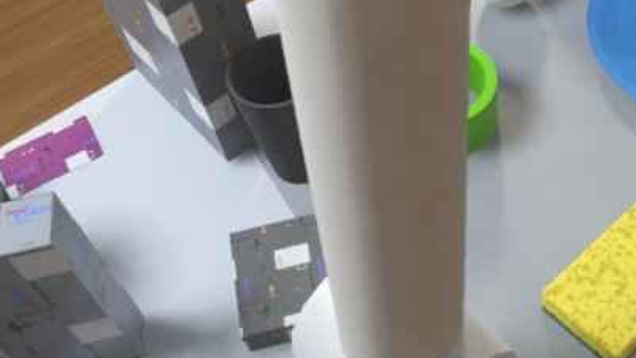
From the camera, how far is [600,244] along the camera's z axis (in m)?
0.65

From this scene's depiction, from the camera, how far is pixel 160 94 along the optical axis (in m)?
0.84

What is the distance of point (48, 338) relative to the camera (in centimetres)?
64.3

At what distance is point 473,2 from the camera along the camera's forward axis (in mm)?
845

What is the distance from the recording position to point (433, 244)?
0.38m

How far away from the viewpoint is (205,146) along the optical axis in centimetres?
80.3

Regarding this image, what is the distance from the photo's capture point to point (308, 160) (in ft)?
1.19

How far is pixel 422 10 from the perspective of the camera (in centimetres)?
27.8
